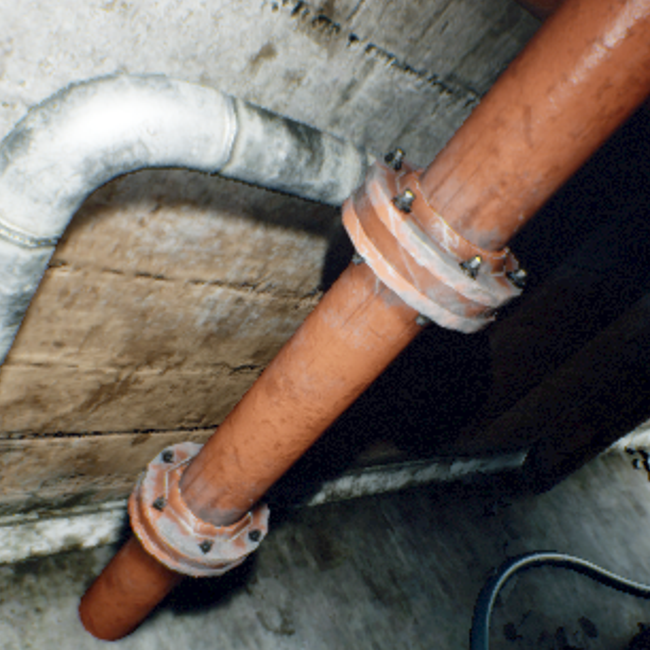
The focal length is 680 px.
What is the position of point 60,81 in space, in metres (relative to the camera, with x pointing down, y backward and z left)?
(-0.38, -1.20, 0.43)

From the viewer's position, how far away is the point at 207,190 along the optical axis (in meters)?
1.52

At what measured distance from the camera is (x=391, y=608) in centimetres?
305

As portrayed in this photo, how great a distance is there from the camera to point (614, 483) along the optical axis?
546 cm

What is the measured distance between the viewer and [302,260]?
1.86 m

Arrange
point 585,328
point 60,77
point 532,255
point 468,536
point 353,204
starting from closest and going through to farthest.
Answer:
point 60,77 < point 353,204 < point 532,255 < point 585,328 < point 468,536

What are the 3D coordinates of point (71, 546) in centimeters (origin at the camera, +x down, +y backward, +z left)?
(80, -235, 90)

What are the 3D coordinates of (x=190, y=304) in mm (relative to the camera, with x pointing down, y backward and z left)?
(-37, -1781, 343)

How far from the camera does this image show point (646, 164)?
2306 mm

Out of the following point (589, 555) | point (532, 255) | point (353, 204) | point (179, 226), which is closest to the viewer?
point (353, 204)

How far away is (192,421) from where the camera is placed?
7.36 feet

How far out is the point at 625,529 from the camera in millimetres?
5004

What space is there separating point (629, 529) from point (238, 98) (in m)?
4.98

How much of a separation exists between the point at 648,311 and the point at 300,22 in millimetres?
2842

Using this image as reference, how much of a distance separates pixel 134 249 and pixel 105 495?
46.3 inches

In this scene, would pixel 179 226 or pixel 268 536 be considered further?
pixel 268 536

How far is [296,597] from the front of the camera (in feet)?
9.15

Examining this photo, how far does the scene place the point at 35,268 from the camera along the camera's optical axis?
1241mm

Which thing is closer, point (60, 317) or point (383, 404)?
point (60, 317)

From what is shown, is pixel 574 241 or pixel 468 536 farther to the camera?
pixel 468 536

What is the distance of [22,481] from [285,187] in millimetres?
1308

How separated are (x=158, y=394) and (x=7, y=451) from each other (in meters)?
0.44

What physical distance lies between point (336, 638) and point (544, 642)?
1.47 meters
